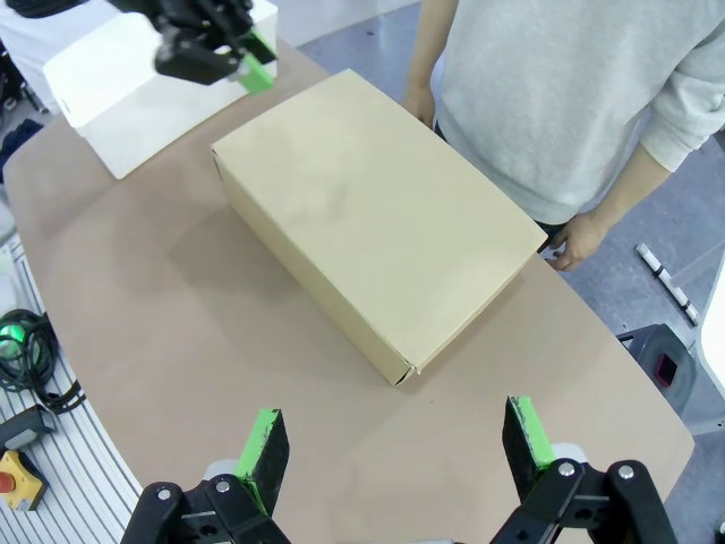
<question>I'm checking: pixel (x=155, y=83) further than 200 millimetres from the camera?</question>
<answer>yes</answer>
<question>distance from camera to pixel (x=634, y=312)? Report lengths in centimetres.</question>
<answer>The camera is 148.0 centimetres from pixel (x=634, y=312).</answer>
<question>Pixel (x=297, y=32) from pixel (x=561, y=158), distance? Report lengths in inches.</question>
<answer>Best guess: 86.9 inches.</answer>
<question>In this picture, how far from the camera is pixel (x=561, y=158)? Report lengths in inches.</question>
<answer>Roughly 21.2 inches.</answer>
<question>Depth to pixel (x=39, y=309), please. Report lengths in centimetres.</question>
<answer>About 60.1 centimetres from the camera.</answer>
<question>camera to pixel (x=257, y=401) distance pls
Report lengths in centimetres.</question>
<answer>Pixel (x=257, y=401) sits about 45.4 centimetres away.</answer>
